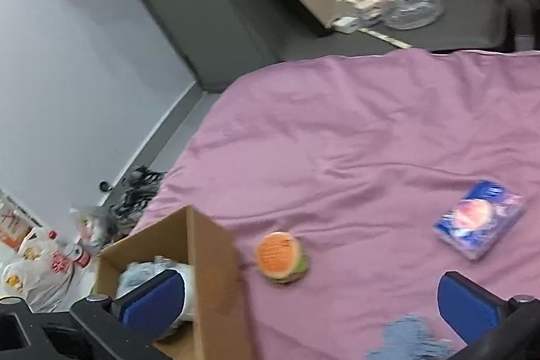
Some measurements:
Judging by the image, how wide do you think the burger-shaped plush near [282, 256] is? I'd estimate 2.0 inches.
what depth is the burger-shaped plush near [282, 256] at The camera is 15.7 inches from the burger-shaped plush near [282, 256].
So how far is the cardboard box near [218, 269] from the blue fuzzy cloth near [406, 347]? Around 7.6 inches.
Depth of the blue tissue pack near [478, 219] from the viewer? I'd say 12.9 inches.
